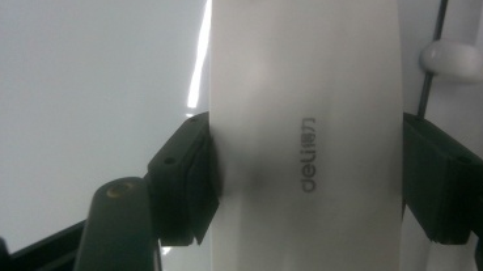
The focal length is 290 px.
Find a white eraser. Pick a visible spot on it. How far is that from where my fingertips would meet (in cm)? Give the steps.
Where the fingertips would meet: at (300, 132), depth ≈ 11.4 cm
White eraser: at (306, 119), depth ≈ 8.5 cm
Ahead = object depth - fingertip depth = 8.5 - 11.4 = -2.9 cm
Right of the fingertips ≈ 0.0 cm
Down from the fingertips ≈ -0.6 cm
Straight-line distance = √(ahead² + right² + down²) = √((-2.9)² + 0.0² + (-0.6)²) = 3.0 cm
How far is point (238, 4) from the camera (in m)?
0.09
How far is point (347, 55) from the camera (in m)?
0.09
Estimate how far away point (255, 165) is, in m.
0.09
